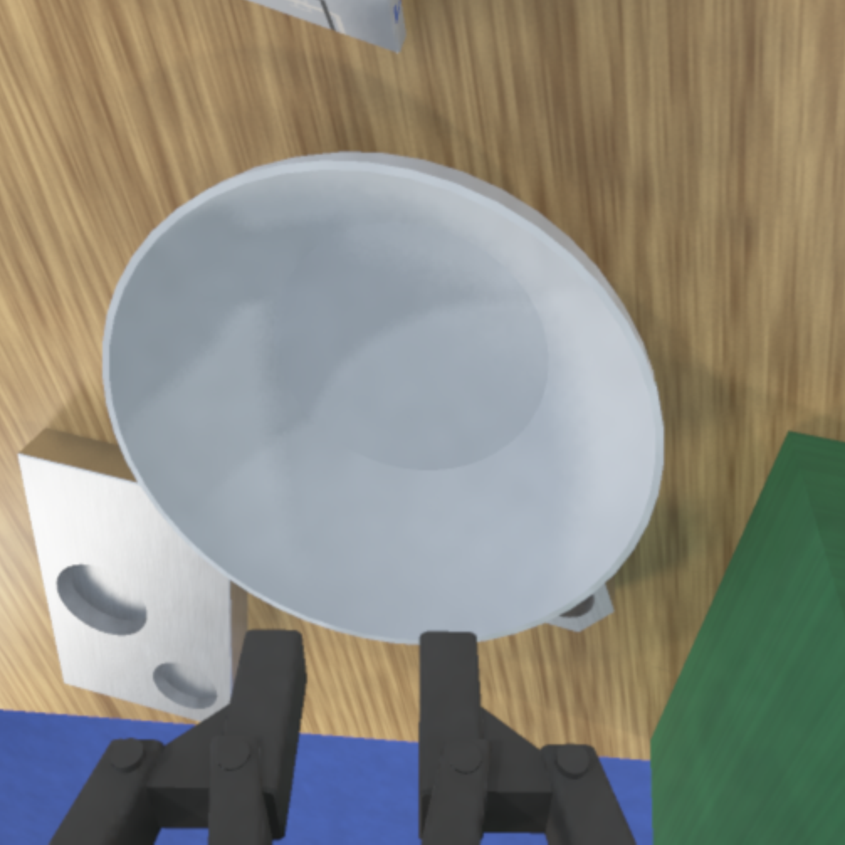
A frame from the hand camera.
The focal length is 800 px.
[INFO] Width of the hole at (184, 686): 27 mm
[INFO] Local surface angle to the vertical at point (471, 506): 45 deg
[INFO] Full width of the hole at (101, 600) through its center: 36 mm
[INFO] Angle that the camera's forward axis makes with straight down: 36 deg
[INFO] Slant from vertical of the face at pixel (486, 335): 90 deg
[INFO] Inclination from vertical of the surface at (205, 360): 38 deg
